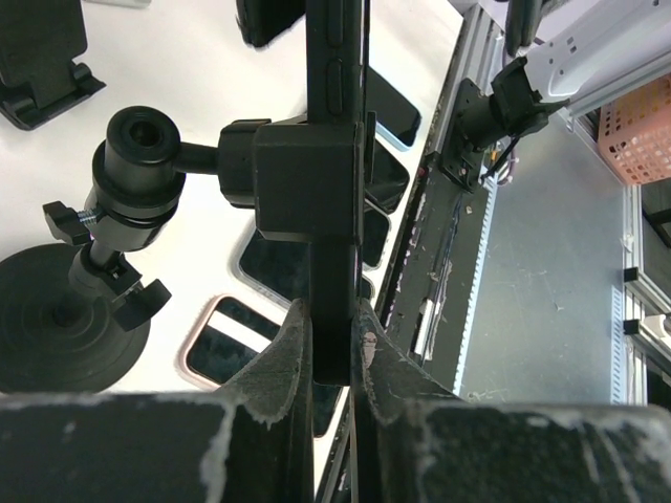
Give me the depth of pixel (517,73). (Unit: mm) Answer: 556 millimetres.
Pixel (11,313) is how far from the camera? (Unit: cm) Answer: 30.1 centimetres.
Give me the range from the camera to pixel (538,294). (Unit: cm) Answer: 67.5 centimetres.
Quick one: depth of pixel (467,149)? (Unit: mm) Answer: 651 millimetres.
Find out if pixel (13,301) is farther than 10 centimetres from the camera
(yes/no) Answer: Yes.
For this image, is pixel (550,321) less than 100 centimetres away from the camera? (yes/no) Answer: Yes.
